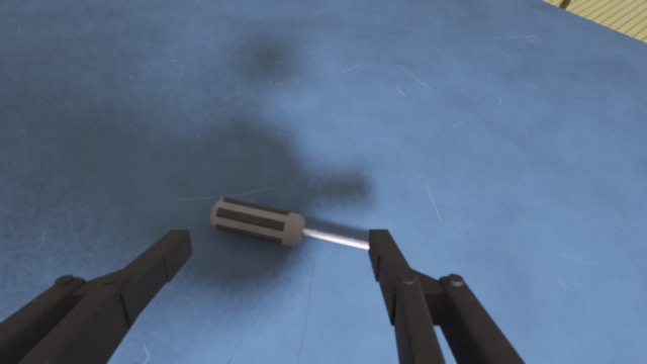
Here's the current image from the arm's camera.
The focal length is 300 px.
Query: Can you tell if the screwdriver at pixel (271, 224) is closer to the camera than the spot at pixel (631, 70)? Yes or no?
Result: yes
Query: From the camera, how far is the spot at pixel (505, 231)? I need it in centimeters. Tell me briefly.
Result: Maybe 20.0 cm.
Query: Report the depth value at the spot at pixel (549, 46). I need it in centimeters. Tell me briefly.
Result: 34.8 cm from the camera.
